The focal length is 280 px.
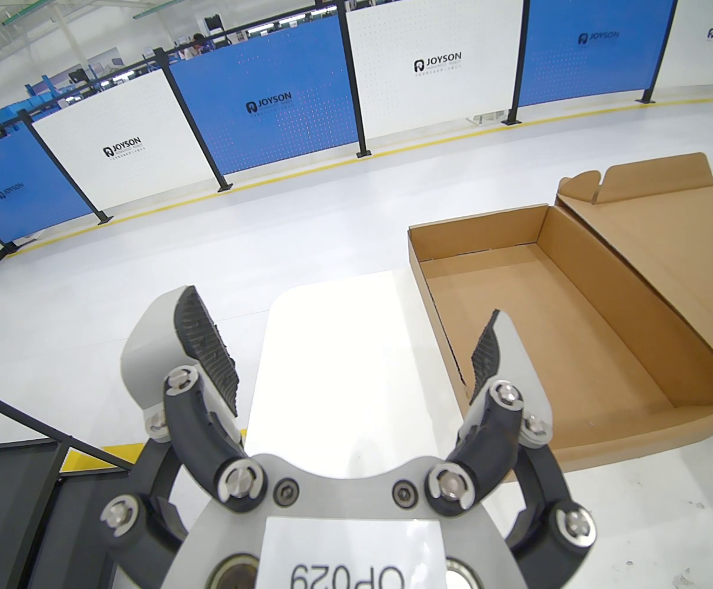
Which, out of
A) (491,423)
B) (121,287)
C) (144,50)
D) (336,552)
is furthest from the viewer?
(144,50)

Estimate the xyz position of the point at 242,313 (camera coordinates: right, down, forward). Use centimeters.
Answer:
(-59.2, 9.6, 142.5)

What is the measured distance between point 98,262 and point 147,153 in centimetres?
107.6

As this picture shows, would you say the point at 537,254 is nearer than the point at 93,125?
Yes

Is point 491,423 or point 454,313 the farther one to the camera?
point 454,313

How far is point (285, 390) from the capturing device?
13.36 inches

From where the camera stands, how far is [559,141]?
2.174m

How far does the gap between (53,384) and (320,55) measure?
110.01 inches

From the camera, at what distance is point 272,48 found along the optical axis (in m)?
2.036

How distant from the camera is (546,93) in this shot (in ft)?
8.173

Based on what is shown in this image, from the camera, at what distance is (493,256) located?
442mm

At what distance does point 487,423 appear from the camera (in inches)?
3.17

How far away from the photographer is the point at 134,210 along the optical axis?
2669 mm

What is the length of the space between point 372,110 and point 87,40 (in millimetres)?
3573

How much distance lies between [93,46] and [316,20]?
10.036 ft

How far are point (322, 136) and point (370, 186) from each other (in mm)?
840

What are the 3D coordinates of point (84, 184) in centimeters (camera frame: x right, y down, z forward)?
(-262.4, -106.4, 245.4)

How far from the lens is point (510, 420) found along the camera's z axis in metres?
0.080

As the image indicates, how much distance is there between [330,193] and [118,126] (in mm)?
1959

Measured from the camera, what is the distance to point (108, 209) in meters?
2.680

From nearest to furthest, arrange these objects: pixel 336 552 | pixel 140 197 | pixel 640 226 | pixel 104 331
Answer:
pixel 336 552 < pixel 640 226 < pixel 104 331 < pixel 140 197

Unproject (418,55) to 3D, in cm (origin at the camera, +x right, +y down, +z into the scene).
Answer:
(49.8, -191.2, 220.3)

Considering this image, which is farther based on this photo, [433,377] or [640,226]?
[640,226]
